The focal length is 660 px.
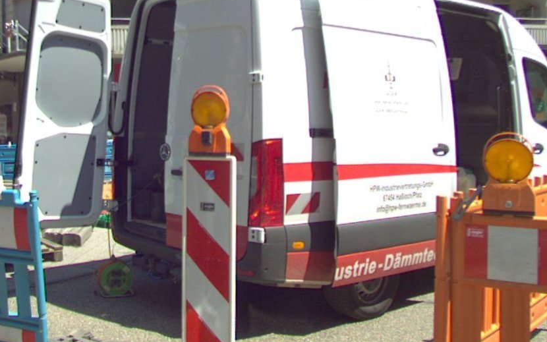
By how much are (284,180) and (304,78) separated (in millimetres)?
995

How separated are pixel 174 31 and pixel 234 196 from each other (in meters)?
1.76

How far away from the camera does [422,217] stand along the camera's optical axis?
4675 millimetres

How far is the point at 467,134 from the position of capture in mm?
5114

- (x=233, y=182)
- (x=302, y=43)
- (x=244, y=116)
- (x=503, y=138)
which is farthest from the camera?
(x=503, y=138)

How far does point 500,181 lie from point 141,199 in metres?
2.75

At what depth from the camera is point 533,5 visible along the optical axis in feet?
21.8

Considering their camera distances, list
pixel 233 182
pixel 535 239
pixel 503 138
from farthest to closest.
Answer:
pixel 535 239, pixel 503 138, pixel 233 182

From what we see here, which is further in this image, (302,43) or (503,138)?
(503,138)

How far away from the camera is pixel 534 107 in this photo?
22.1 feet

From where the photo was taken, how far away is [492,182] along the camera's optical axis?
5377 mm

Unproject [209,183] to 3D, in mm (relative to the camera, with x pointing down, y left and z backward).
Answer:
(104, 543, -5585)

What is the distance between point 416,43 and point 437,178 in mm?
901

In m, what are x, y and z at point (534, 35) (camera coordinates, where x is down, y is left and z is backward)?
(-1.23, -2.33, -6.67)

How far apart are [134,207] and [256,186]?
2.40m

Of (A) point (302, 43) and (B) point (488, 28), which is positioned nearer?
(A) point (302, 43)

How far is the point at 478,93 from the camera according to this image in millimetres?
5294

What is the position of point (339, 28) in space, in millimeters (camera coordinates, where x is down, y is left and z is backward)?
(-904, -409, -4423)

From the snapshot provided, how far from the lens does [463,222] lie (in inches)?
199

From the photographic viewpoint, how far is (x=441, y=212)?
16.1 ft

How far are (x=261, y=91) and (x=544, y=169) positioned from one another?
413cm

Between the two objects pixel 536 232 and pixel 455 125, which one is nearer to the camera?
pixel 455 125

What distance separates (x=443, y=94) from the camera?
490 cm
